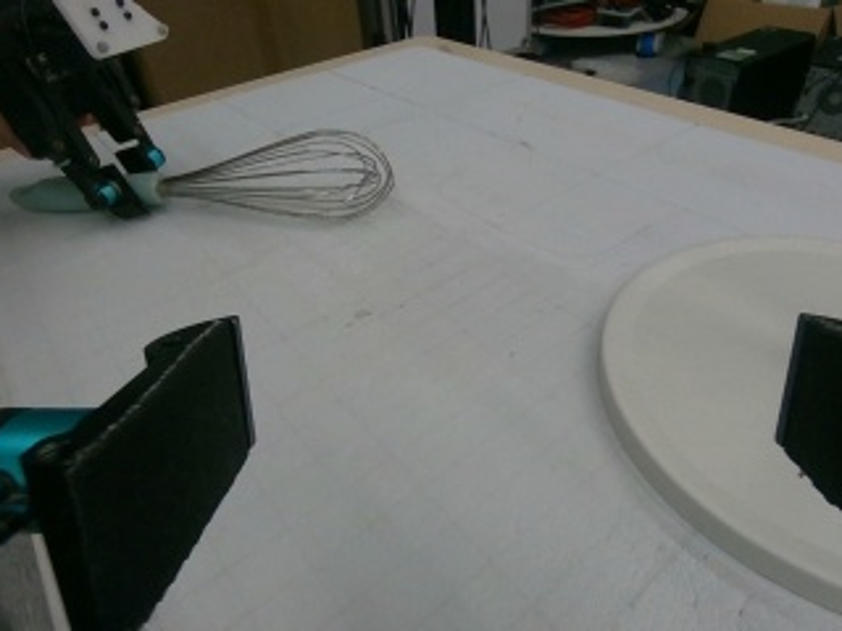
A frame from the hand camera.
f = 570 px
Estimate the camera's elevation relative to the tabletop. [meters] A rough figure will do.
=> 0.19 meters
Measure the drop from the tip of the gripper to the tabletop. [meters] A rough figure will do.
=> 0.11 meters
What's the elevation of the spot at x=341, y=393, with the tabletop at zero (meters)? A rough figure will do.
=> 0.00 meters
